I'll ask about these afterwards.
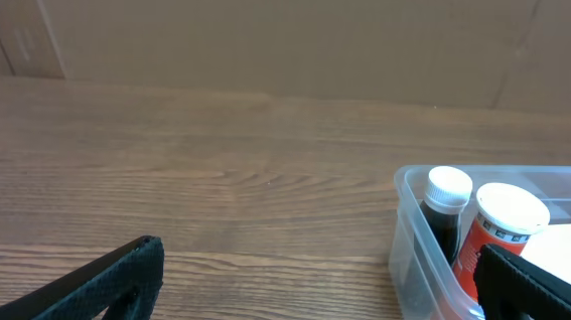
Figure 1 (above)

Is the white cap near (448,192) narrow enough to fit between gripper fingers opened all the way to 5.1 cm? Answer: Yes.
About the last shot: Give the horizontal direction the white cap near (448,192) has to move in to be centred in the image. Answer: Left.
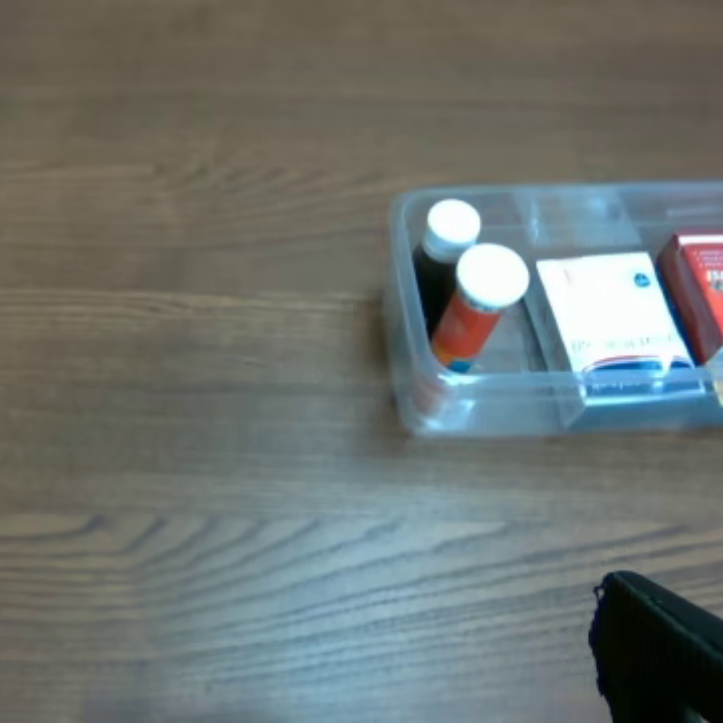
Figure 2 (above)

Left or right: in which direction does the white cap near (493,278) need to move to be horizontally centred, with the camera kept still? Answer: Left.
